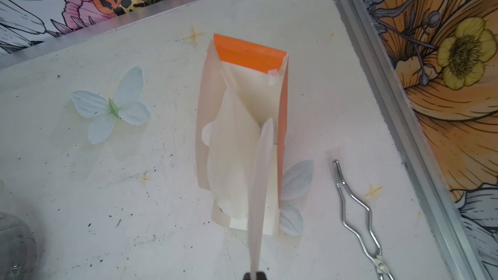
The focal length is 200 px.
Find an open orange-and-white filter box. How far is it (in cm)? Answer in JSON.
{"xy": [252, 58], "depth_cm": 13.2}
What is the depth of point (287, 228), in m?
0.235
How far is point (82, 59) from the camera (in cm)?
29.0
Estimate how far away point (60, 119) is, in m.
0.277
